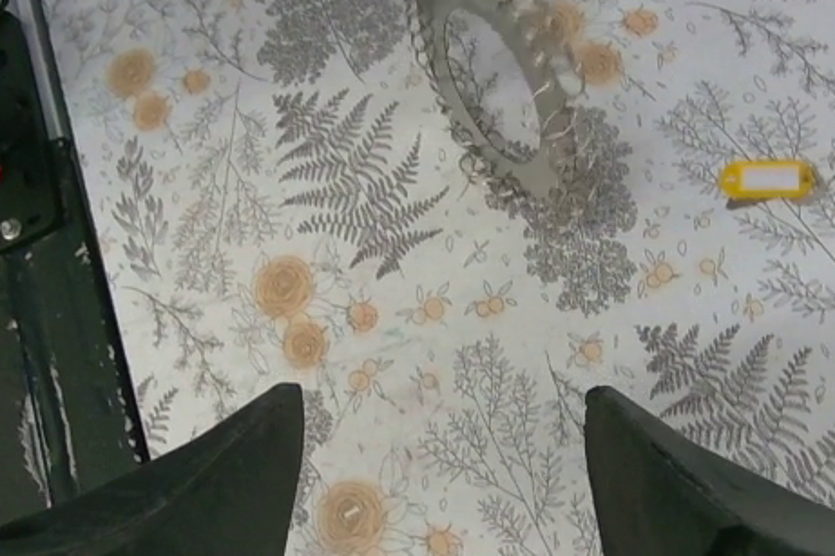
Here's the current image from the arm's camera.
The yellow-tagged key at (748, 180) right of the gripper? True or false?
true

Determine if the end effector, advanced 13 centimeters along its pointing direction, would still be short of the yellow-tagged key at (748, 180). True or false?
true

